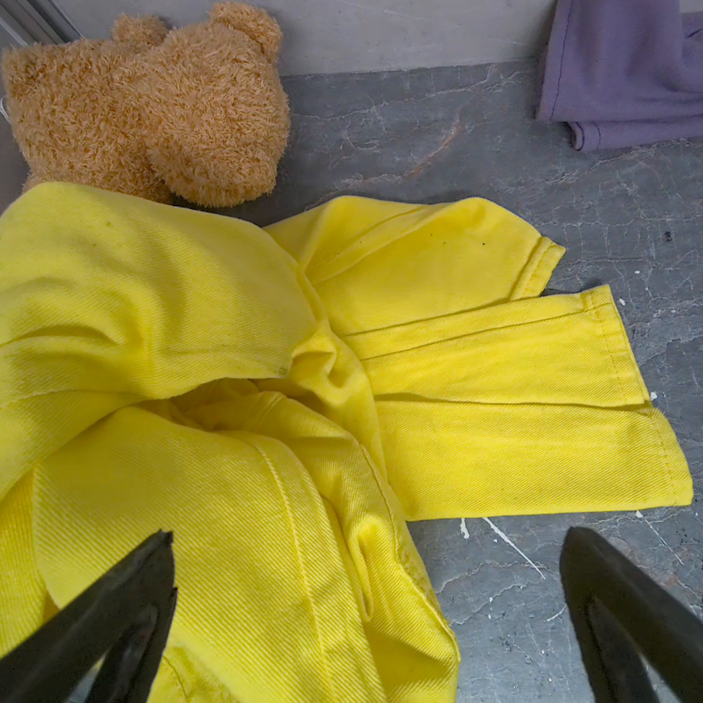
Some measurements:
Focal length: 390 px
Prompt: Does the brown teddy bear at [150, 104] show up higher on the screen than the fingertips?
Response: yes

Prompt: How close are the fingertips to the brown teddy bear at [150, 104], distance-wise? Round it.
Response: 0.32 m

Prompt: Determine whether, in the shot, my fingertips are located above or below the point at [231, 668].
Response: above

